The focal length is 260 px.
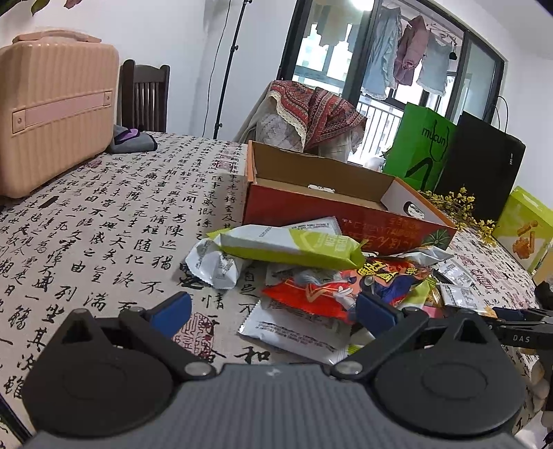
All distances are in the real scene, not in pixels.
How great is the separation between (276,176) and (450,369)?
47.0 cm

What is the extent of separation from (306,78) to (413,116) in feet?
7.701

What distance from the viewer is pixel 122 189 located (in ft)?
1.103

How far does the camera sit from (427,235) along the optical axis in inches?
12.84

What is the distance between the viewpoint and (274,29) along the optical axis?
147.2 centimetres

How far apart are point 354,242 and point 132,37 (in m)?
0.948

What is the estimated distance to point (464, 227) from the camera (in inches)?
23.40

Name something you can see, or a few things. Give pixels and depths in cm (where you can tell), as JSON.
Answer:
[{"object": "long green-and-white packet", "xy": [290, 245], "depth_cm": 22.4}, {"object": "red packet", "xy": [311, 301], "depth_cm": 18.7}, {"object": "pink suitcase", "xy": [51, 110]}, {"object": "white packet", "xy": [293, 328], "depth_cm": 19.4}, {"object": "open orange cardboard box", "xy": [311, 203], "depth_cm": 28.4}]

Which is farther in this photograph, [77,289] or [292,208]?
[292,208]

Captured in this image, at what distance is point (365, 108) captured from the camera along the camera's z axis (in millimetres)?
3318

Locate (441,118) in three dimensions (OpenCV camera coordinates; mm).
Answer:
(483, -323, 577)

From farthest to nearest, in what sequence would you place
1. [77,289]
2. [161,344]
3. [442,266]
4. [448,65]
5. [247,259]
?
[448,65] → [442,266] → [247,259] → [77,289] → [161,344]

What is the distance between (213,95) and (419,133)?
1437mm

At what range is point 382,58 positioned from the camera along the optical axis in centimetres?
205.3

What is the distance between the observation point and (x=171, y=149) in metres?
0.548

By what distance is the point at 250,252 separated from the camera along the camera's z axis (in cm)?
23.8

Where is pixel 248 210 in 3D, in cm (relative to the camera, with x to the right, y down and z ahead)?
(-2.8, -2.2, 28.5)

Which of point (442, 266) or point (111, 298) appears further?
point (442, 266)
